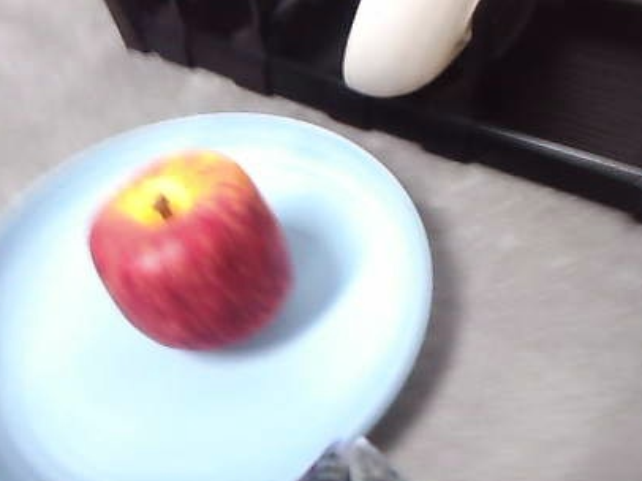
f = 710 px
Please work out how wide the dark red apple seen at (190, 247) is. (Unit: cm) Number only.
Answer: 6.4
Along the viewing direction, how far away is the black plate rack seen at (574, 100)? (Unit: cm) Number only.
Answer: 33.6
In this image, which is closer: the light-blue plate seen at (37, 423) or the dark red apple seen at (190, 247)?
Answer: dark red apple
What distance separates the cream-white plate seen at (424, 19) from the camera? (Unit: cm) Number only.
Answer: 24.1
